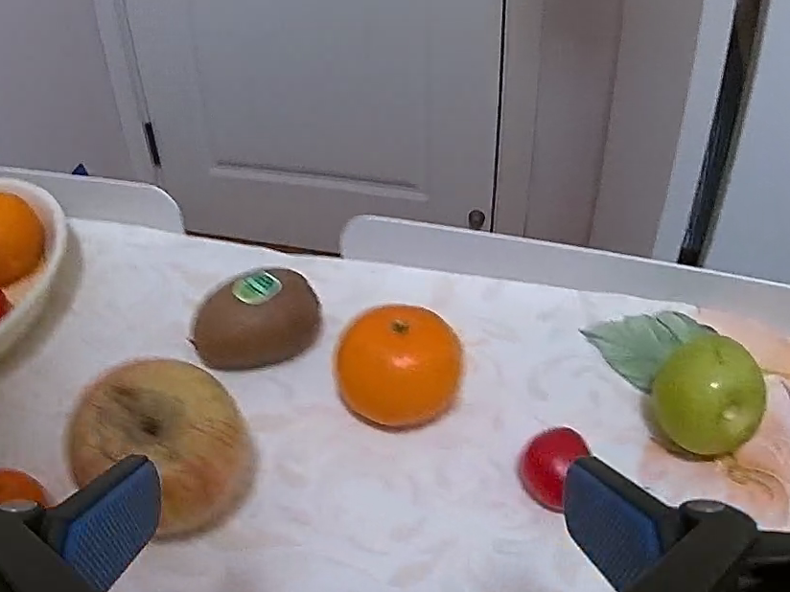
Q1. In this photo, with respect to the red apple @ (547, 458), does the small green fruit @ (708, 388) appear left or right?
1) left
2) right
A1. 2

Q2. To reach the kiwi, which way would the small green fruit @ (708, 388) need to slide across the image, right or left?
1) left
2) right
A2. 1

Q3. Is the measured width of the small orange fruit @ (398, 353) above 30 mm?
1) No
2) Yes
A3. 2

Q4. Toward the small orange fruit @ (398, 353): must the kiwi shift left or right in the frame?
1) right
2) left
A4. 1

